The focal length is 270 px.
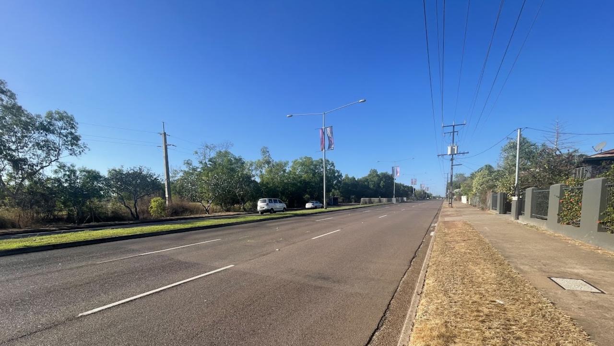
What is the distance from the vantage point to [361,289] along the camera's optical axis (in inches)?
201

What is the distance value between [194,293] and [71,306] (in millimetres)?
1807

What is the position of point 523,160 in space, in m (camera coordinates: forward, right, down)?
(31.11, 24.90, -1.46)

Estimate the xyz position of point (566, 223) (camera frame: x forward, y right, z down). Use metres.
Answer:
(10.53, 10.13, 1.96)

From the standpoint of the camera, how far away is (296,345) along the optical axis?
10.3 feet

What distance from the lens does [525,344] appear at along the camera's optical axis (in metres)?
2.93

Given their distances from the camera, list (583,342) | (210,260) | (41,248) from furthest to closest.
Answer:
1. (41,248)
2. (210,260)
3. (583,342)

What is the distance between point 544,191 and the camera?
1339 centimetres

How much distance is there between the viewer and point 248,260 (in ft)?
23.8

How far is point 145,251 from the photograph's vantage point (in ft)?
28.2

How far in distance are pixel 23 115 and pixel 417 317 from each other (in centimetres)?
2951

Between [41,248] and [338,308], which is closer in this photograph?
[338,308]

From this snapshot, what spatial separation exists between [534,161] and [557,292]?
78.8 feet

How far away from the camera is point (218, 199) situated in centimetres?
3584

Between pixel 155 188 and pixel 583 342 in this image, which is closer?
pixel 583 342

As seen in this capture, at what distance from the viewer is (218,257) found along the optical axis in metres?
7.53

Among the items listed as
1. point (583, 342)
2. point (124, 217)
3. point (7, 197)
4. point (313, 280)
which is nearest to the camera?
point (583, 342)

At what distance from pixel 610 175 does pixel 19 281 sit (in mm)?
15904

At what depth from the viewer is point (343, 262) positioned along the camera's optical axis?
7.03m

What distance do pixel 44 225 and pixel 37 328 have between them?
72.4ft

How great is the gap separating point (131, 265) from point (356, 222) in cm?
1355

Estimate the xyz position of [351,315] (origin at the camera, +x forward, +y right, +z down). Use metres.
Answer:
(3.97, 0.65, 2.10)

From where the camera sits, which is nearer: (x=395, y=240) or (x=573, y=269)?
(x=573, y=269)
